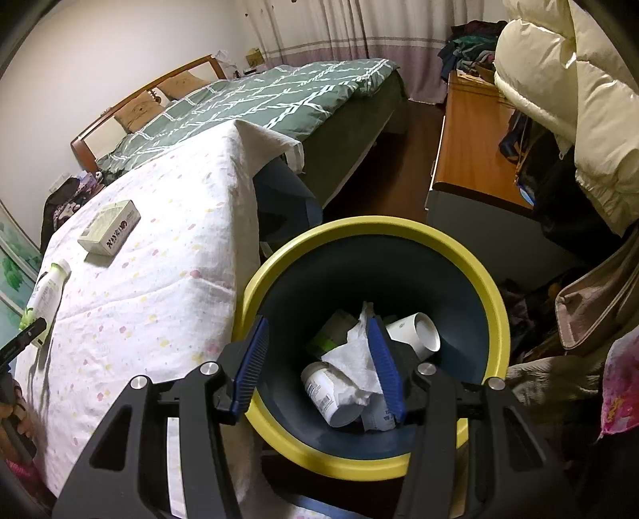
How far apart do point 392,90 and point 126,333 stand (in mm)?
1881

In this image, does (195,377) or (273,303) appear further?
(273,303)

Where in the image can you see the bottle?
(46, 296)

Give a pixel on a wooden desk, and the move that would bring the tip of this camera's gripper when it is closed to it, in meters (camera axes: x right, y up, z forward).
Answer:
(467, 139), offset (0.424, 0.382, 0.410)

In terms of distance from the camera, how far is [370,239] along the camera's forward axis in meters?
0.25

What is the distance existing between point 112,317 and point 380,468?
258mm

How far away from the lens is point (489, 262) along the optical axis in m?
0.51

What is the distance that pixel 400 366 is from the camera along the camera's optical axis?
8.0 centimetres

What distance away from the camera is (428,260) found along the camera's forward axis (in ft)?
0.76

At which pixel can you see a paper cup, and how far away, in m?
(415, 331), 0.247 m

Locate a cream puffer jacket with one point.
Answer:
[579,92]

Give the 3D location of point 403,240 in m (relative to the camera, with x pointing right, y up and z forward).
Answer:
(0.087, 0.021, 0.238)

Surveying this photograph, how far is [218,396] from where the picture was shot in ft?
0.22

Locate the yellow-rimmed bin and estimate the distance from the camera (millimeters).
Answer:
(459, 255), 199 millimeters

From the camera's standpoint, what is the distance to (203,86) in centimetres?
189.8

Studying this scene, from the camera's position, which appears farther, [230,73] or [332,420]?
[230,73]

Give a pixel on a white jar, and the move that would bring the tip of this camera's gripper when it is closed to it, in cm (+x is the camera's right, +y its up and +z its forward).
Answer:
[327,391], offset (0.9, -10.6, 11.2)

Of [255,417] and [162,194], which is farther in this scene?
[162,194]

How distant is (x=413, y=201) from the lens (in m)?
1.27

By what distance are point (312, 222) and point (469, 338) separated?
1.500 ft

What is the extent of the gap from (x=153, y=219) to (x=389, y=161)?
5.237 feet

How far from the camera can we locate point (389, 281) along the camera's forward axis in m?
0.28

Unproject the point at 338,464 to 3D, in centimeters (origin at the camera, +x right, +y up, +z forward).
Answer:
(1.4, -13.3, 12.0)
